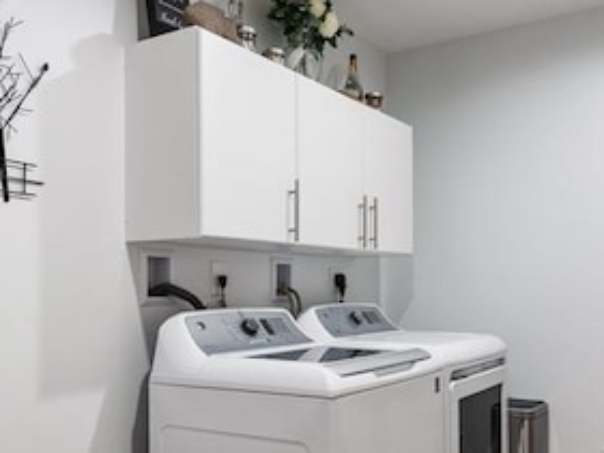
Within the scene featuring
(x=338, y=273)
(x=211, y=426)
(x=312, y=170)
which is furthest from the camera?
(x=338, y=273)

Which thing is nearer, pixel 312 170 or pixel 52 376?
pixel 52 376

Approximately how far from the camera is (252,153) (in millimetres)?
2079

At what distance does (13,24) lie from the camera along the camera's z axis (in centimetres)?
190

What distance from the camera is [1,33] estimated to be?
187cm

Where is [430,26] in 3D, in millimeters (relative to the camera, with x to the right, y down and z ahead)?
(632, -946, 3189)

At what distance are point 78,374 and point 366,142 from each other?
4.60ft

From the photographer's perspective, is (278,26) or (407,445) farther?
(278,26)

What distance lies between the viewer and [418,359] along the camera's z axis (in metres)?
1.99

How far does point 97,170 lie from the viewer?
2033 mm

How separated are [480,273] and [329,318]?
2.96 feet

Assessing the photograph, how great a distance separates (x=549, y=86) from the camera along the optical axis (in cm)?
300

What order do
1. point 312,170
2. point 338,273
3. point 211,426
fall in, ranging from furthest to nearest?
point 338,273 → point 312,170 → point 211,426

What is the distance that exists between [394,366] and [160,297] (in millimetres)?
808

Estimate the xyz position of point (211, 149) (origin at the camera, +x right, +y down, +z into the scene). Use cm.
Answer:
(-25, -21, 194)

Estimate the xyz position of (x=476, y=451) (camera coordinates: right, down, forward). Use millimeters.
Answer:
(648, 838, 2303)

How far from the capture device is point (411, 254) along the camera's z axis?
322cm

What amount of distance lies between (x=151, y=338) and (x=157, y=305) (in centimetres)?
11

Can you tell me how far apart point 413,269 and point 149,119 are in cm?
176

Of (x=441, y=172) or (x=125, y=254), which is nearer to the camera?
(x=125, y=254)

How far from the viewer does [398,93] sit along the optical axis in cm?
352

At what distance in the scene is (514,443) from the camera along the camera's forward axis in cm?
263

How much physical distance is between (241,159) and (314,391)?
30.6 inches
